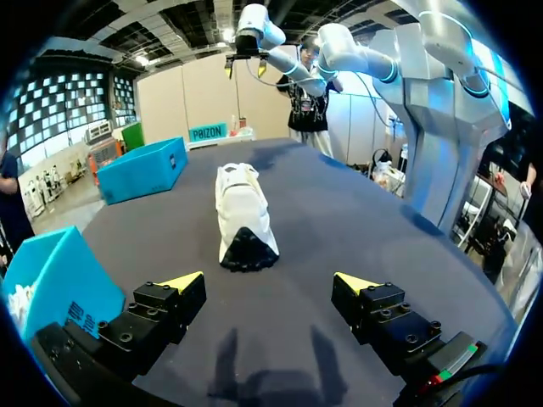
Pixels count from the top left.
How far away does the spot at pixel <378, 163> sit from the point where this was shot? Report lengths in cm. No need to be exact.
Approximately 227 cm.

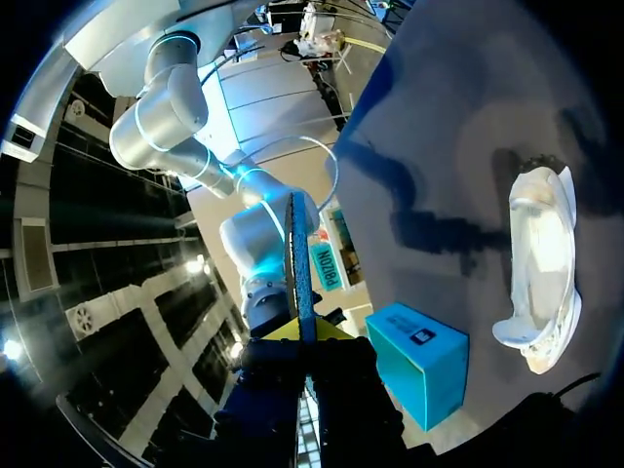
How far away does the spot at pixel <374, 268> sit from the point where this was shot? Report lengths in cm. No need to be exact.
Approximately 81 cm.

